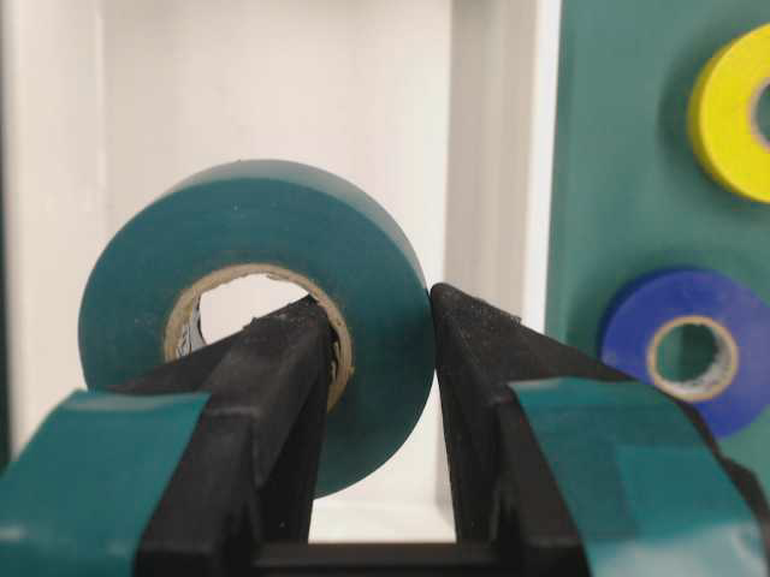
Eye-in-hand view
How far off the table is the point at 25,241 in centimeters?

3.8

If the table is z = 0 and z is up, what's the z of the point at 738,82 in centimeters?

1.7

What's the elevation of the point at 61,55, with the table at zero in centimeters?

1.9

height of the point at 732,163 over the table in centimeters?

1.8

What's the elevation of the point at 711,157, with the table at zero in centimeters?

1.6

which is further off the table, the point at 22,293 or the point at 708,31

point at 22,293

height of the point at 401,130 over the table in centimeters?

0.0

